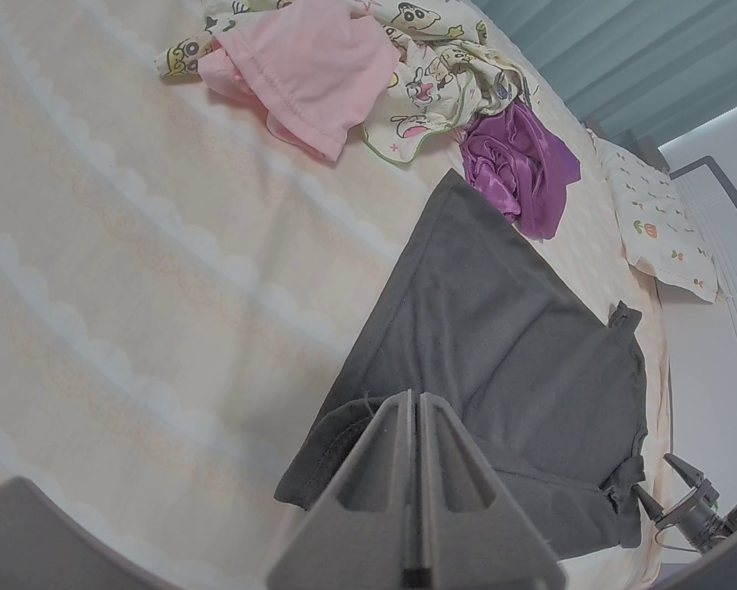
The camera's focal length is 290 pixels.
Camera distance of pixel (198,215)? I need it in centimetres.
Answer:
Approx. 15.2 cm.
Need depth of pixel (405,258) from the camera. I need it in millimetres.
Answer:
Approx. 213 mm.
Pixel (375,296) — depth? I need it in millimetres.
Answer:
Approx. 198 mm.
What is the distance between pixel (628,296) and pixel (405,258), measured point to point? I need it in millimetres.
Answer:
Approx. 629 mm.
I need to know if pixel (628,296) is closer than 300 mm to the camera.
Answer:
No.
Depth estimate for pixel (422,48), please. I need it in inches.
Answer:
Approx. 9.1 in.
